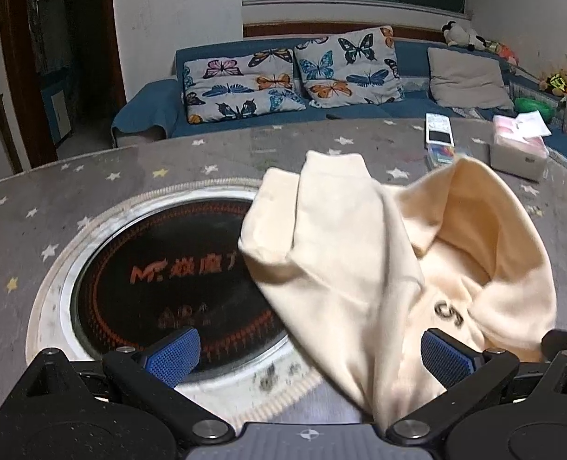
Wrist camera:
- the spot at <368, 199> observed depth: 32.7 centimetres
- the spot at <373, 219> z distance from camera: 29.6 centimetres
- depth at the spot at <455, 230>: 27.6 centimetres
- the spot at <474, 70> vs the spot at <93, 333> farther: the spot at <474, 70>
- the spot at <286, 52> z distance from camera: 175.4 centimetres
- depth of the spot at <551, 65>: 166.0 centimetres
